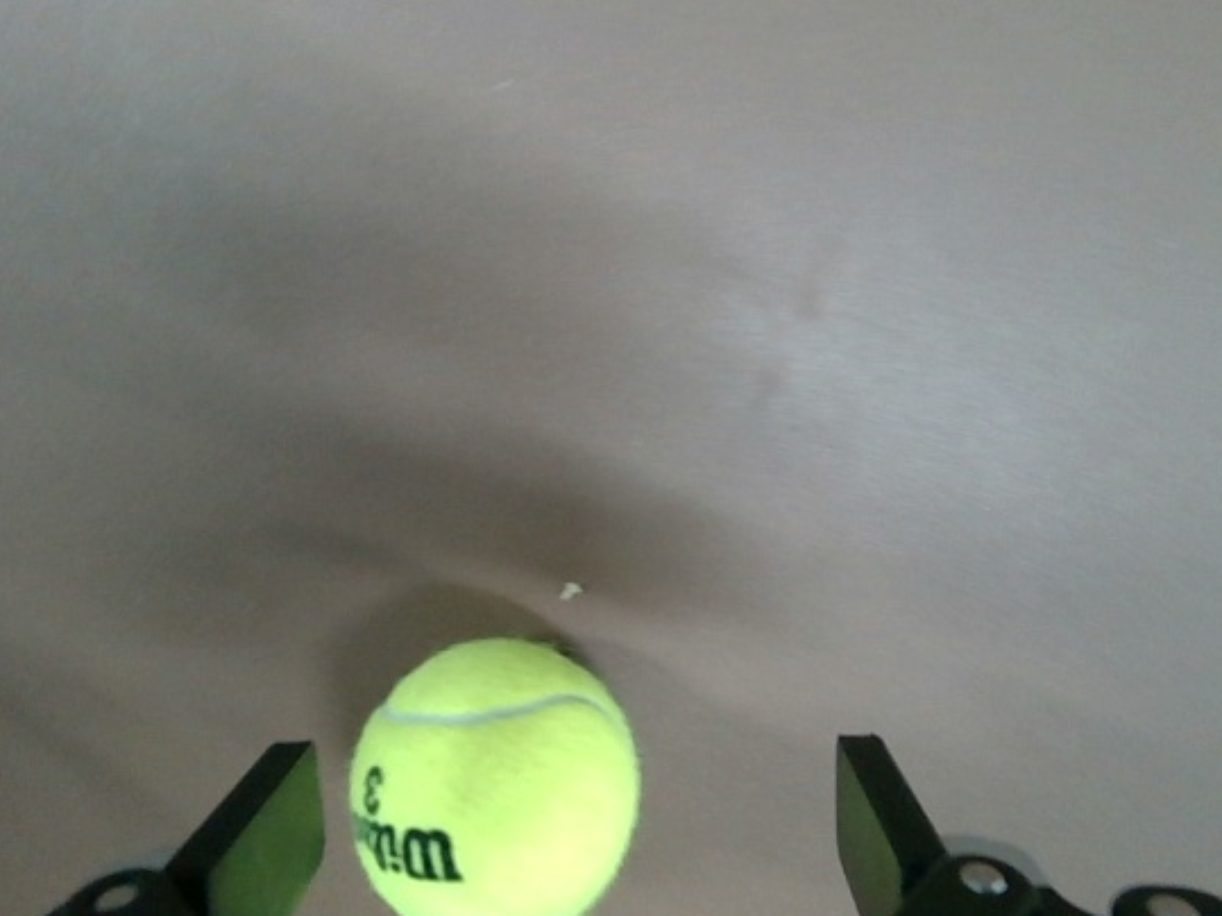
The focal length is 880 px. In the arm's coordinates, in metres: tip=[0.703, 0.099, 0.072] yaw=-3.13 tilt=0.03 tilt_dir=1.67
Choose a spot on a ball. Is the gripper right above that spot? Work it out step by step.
Ball: at (499, 792)
Going straight down, the gripper lands at: (589, 677)
Offset right in the picture ~ -0.017 m
Offset up in the picture ~ -0.014 m
Picture right, in the arm's axes = (cos(yaw), sin(yaw)) = (cos(-3.13), sin(-3.13)) = (-1.000, -0.012)
Picture up, in the arm's axes = (-sin(yaw), cos(yaw)) = (0.012, -1.000)
Move = offset right * picture right + offset up * picture up = -0.017 * (-1.000, -0.012) + (-0.014) * (0.012, -1.000) = (0.017, 0.014) m
Goal = tip + move = (0.703, 0.099) + (0.017, 0.014) = (0.720, 0.113) m
Length of the move = sqrt(0.017**2 + 0.014**2) = 0.022 m
Lined up (within 0.02 m)? 0.022 >= 0.02, so no
